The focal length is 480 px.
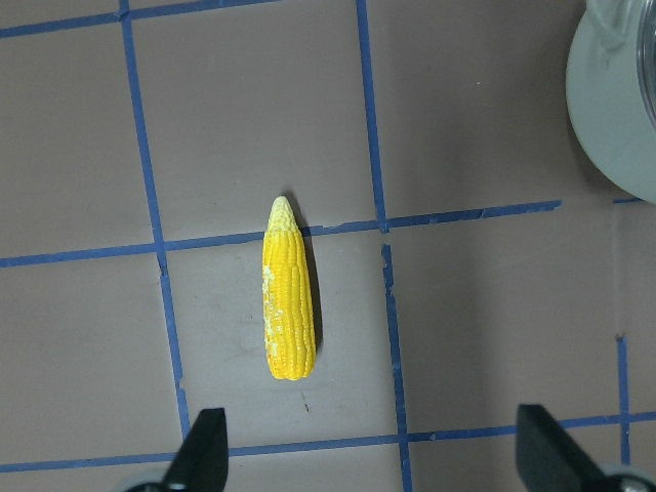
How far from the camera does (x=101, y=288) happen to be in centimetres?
51.3

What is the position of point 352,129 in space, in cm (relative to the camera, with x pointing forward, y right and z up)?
(48.4, 2.2, 12.0)

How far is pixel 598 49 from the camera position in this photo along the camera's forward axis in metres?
0.387

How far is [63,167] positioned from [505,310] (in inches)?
19.24

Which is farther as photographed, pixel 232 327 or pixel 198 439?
pixel 232 327

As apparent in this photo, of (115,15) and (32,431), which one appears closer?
(115,15)

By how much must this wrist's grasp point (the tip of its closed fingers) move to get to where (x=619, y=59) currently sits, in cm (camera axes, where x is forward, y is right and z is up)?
(20.2, 20.9, 20.1)

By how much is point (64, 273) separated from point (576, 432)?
1.903 feet

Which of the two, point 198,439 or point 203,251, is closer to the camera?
point 198,439

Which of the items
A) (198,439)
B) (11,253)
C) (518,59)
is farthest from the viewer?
(11,253)

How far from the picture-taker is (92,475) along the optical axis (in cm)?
54.0

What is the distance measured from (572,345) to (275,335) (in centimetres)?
31.2

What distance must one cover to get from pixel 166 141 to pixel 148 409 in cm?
29.3

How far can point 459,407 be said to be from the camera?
0.515m

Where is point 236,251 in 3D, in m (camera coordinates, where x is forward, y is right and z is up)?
(0.505, -0.100, -0.004)

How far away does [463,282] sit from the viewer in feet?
1.635

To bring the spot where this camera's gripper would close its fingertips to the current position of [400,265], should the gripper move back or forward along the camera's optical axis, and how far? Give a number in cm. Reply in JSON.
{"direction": "forward", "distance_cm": 33.9}

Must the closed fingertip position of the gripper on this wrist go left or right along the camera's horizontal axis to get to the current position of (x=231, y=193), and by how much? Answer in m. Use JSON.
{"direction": "left", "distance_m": 0.117}

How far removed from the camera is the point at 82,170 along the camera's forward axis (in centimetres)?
49.8

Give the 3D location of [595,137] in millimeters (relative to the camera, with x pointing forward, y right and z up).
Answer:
(423, 236, 98)

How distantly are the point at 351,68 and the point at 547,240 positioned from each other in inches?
10.51

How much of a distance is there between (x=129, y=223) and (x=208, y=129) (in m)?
0.131

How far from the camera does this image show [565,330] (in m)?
0.500

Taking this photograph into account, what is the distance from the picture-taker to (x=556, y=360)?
50.5 cm

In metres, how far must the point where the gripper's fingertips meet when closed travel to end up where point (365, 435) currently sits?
0.392

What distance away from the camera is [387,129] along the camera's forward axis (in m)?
0.483

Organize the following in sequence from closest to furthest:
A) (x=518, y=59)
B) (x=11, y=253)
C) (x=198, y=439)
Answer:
(x=198, y=439) → (x=518, y=59) → (x=11, y=253)
